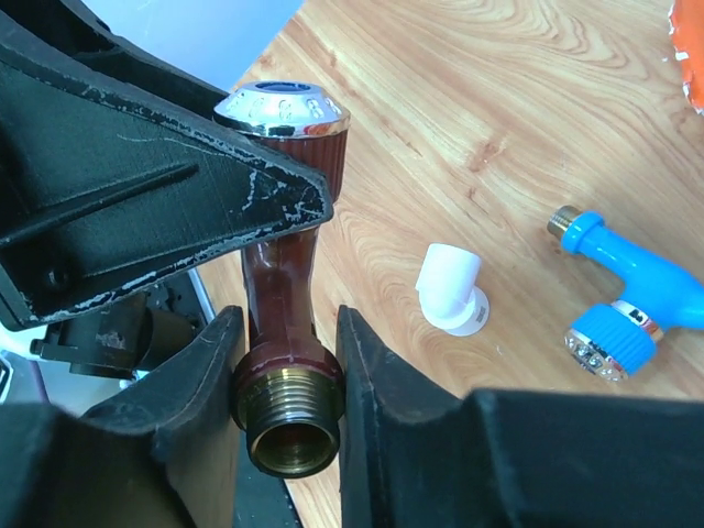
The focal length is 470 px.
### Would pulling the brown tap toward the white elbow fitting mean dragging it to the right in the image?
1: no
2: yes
2

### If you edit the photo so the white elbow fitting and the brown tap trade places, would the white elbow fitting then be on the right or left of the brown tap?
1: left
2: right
1

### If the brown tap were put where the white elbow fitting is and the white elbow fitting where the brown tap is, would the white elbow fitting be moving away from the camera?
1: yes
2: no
2

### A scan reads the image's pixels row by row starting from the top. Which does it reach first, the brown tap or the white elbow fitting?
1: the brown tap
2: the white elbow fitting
1

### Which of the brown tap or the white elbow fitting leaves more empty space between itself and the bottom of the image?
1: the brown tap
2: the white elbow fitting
1

